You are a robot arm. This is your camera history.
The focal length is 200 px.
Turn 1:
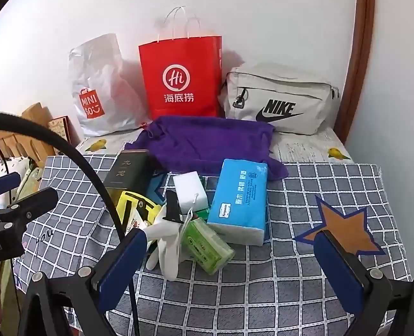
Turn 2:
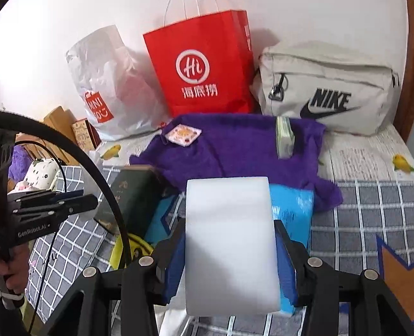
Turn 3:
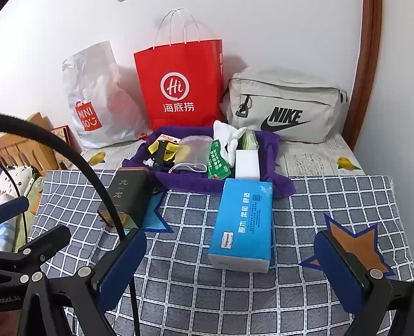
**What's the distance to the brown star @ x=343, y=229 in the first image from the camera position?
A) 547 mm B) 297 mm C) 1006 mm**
B) 297 mm

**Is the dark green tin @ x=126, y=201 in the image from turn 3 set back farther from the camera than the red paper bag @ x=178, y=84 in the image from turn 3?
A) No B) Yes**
A) No

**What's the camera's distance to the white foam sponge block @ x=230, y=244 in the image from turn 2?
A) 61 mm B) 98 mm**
B) 98 mm

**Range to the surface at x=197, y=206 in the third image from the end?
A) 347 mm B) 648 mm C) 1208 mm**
A) 347 mm

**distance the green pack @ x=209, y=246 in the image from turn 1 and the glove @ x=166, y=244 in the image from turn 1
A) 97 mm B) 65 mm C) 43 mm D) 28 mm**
B) 65 mm

